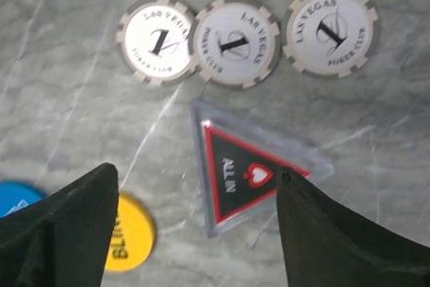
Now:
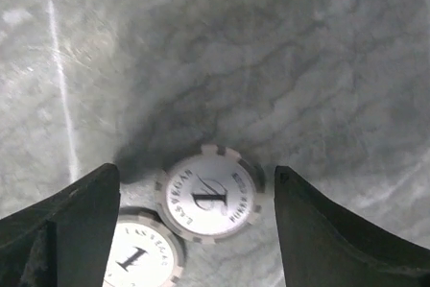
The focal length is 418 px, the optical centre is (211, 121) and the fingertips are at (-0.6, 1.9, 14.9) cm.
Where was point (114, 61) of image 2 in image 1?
out of view
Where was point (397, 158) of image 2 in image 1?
out of view
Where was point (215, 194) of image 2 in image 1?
[336, 36]
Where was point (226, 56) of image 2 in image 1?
out of view
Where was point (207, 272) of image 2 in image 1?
[301, 100]
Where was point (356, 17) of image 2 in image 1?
out of view
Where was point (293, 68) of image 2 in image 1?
out of view
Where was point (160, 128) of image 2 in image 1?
out of view
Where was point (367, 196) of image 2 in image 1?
out of view
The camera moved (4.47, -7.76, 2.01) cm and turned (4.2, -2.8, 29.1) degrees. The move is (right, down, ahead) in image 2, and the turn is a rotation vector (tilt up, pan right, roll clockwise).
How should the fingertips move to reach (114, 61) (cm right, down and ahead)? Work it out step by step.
Match in image 1: out of view, so can't triangulate
Estimated depth ≈ 14.0 cm
Right of the camera = (x - centre x) · depth / focal length = (114 - 211) · 14.0 / 418 = -3.2 cm
Down from the camera = (y - centre y) · depth / focal length = (61 - 121) · 14.0 / 418 = -2.0 cm
Offset = (right, down, depth) - fingertips = (-3.2, -2.0, 14.0) - (-0.6, 1.9, 14.9) = (-2.6, -3.9, -0.9) cm
Would closing now pinch that exact spot? no
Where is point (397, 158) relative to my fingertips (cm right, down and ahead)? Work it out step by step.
Match in image 1: out of view, so can't triangulate
Estimated depth ≈ 15.0 cm
Right of the camera = (x - centre x) · depth / focal length = (397 - 211) · 15.0 / 418 = 6.7 cm
Down from the camera = (y - centre y) · depth / focal length = (158 - 121) · 15.0 / 418 = 1.3 cm
Offset = (right, down, depth) - fingertips = (6.7, 1.3, 15.0) - (-0.6, 1.9, 14.9) = (7.3, -0.6, 0.1) cm
Would closing now pinch that exact spot? no
